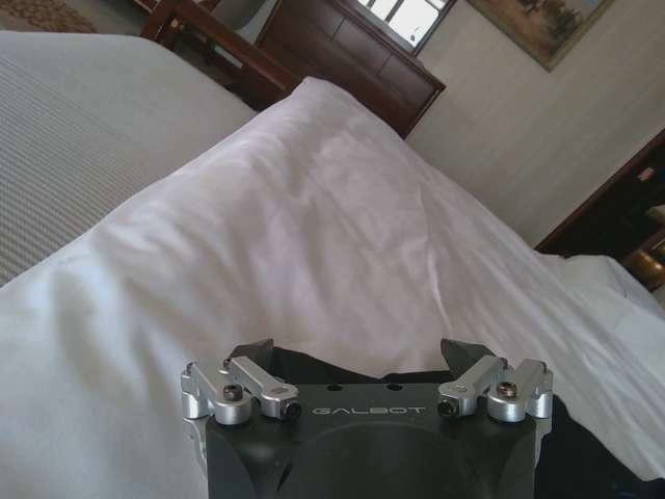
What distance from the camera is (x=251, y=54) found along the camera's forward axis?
1258mm

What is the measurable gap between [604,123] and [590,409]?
3272mm

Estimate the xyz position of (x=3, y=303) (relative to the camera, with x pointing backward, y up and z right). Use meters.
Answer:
(-0.217, -0.026, -0.178)

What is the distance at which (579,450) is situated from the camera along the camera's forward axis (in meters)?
0.406

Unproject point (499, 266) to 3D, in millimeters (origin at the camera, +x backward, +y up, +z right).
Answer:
(-828, -24, 331)

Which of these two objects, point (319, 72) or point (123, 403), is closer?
point (123, 403)

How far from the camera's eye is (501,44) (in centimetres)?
289.6

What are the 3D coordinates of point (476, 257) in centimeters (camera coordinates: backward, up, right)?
(-78.6, -0.4, 27.1)

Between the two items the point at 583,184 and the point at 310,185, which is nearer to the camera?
the point at 310,185

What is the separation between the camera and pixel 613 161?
318.0 centimetres

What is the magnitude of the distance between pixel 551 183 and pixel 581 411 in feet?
10.627

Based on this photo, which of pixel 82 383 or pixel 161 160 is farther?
pixel 161 160

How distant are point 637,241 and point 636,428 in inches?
126.68

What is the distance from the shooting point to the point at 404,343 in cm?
36.2

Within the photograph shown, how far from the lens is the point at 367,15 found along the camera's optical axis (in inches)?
112.36

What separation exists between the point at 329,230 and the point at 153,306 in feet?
0.854

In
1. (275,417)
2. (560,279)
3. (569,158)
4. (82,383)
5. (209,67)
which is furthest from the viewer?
(569,158)

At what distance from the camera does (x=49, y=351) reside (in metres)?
0.184

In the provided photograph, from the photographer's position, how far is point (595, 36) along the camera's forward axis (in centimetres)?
282.6

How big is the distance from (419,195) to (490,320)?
333 millimetres

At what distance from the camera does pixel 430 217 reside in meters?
0.760

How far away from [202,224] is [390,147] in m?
0.830

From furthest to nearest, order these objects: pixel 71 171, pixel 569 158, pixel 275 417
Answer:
pixel 569 158 → pixel 71 171 → pixel 275 417
